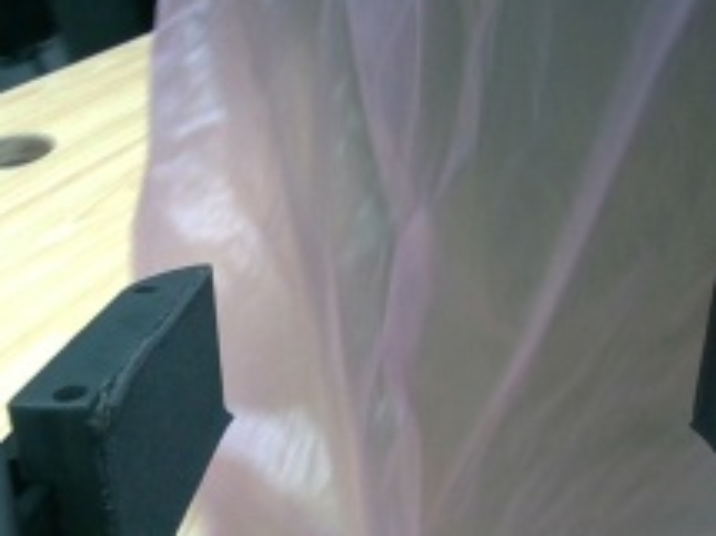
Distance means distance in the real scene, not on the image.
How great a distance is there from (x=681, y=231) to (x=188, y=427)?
75 mm

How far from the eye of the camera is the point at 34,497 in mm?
71

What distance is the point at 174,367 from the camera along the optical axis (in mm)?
90

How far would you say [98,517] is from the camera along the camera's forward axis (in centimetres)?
7.4

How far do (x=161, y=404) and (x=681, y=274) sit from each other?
75 mm

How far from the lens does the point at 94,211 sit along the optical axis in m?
0.397

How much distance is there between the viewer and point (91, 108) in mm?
518

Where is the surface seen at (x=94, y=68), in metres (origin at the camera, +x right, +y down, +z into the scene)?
(-0.204, -0.155, 0.586)

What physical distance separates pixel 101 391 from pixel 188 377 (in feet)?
0.072

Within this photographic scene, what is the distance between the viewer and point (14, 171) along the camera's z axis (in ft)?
1.436

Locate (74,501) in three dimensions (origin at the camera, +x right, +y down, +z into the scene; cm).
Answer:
(-2.9, 2.4, 7.4)

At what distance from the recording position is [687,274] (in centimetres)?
10.3

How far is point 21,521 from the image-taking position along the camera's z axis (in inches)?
2.64

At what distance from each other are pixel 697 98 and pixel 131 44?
59.8cm

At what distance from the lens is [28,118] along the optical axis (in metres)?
0.508

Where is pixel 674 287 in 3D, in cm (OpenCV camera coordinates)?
(4.8, 0.3, 10.7)

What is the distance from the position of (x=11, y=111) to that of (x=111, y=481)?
0.506 metres
